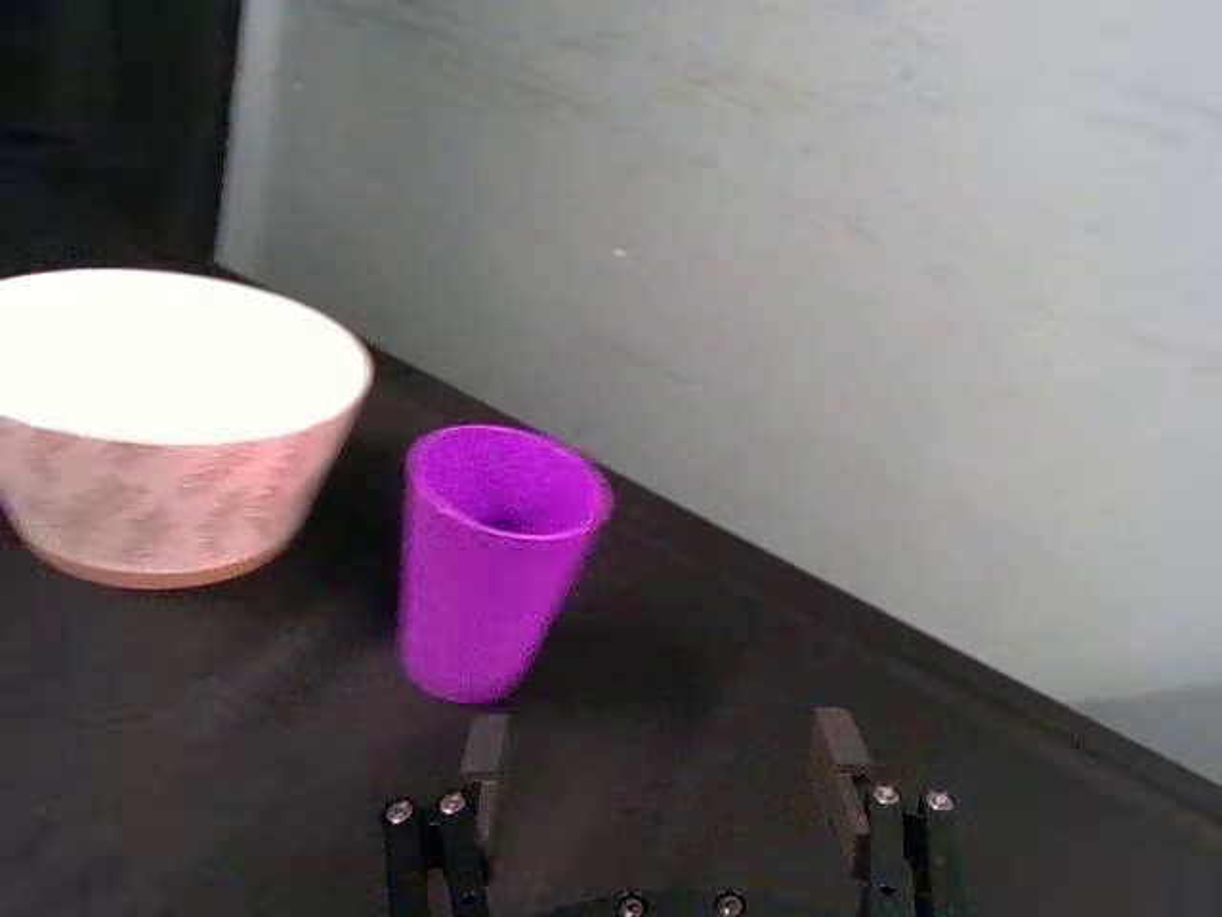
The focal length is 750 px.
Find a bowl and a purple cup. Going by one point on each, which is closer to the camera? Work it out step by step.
Bowl: pixel (180, 409), depth ~ 32.5 cm
Purple cup: pixel (506, 511), depth ~ 28.0 cm
Comparison: 28.0 < 32.5
Closer: purple cup
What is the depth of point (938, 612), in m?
0.703
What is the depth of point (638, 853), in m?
0.236
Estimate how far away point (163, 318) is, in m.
0.312
